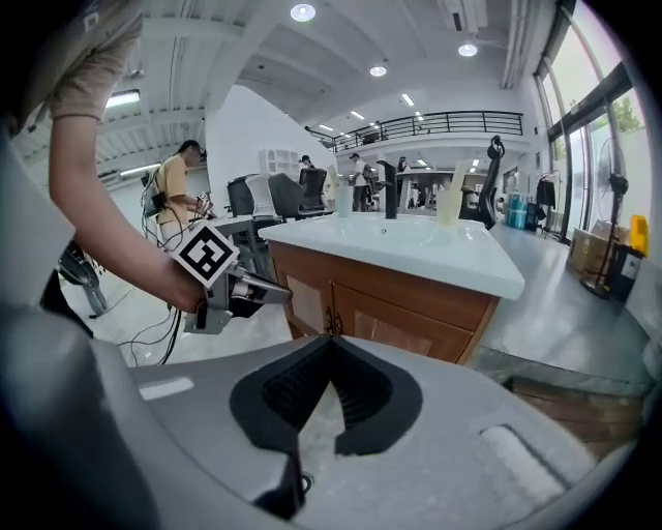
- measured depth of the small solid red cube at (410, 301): Not in the image.
